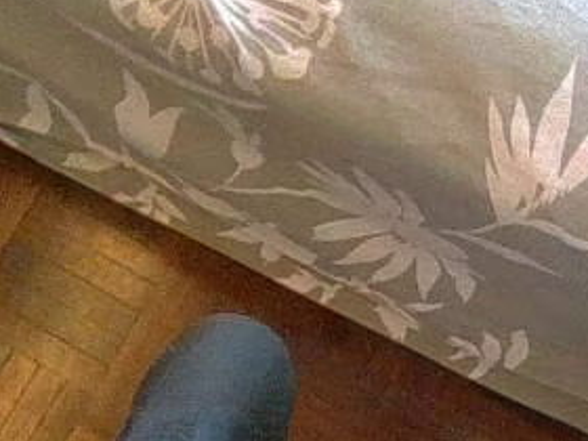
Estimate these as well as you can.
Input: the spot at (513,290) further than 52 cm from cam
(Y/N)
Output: N
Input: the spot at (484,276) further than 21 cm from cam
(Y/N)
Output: Y
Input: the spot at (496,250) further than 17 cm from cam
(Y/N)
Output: Y
